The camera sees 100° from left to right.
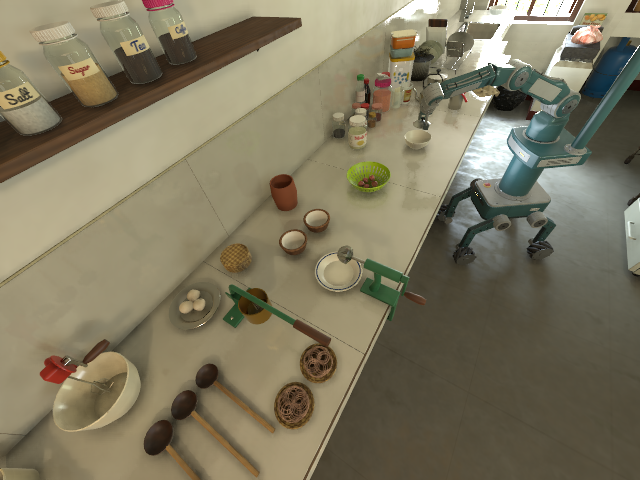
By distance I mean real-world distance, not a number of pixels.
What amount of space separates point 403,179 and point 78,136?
1.16 metres

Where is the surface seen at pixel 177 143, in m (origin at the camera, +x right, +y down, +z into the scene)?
(-0.443, -0.300, 0.830)

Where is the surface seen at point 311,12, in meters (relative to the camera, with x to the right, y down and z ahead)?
(-0.035, -0.949, 1.115)

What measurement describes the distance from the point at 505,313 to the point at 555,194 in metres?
1.32

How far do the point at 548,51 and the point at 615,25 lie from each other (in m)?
0.49

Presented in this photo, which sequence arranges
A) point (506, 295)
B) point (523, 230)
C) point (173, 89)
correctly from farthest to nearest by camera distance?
point (523, 230), point (506, 295), point (173, 89)

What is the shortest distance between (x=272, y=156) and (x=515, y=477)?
182.2cm

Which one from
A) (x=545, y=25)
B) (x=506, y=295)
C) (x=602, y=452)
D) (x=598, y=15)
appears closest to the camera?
(x=602, y=452)

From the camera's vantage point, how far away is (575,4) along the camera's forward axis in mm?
2670

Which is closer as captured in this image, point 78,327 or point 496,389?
point 78,327

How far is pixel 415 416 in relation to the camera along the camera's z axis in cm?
138.5

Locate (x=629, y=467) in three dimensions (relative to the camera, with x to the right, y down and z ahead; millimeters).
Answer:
(1380, 1014, 1191)

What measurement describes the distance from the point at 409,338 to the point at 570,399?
2.656 feet

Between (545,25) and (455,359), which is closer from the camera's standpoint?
(455,359)

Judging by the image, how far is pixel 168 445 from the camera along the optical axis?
2.240 feet

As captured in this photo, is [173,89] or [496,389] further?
[496,389]

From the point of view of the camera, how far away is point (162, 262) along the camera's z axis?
92.6 cm

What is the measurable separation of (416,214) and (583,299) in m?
1.45

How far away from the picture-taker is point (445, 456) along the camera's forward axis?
1.27m

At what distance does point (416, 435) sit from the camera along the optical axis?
1336 millimetres

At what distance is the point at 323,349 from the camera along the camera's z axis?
0.81 m

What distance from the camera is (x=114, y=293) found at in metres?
0.82

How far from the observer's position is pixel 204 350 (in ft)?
2.80
